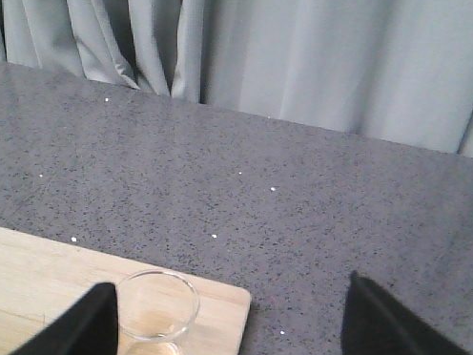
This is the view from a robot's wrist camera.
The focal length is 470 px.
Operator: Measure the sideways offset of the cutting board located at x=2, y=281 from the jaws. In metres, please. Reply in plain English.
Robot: Taken left-right from the claw, the cutting board is located 0.163 m left.
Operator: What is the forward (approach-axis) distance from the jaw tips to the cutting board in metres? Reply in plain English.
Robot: The approach-axis offset between the TCP and the cutting board is 0.189 m.
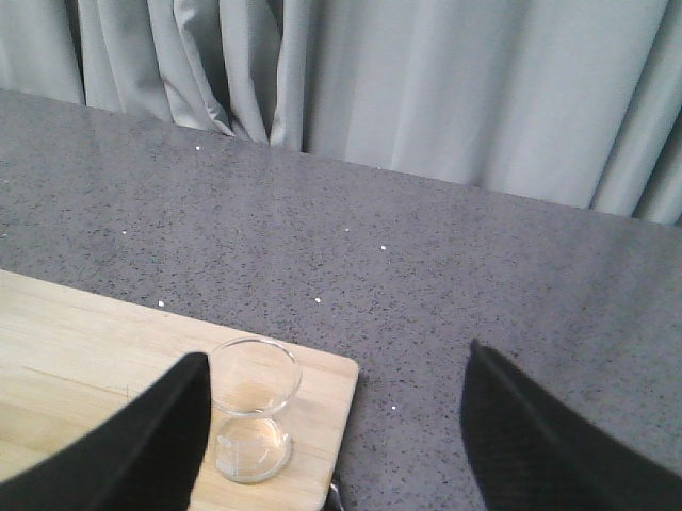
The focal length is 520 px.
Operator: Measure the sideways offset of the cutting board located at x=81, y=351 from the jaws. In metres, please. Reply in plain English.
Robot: Taken left-right from the claw, the cutting board is located 0.163 m left.
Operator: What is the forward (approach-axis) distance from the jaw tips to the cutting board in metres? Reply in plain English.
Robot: The approach-axis offset between the TCP and the cutting board is 0.189 m.
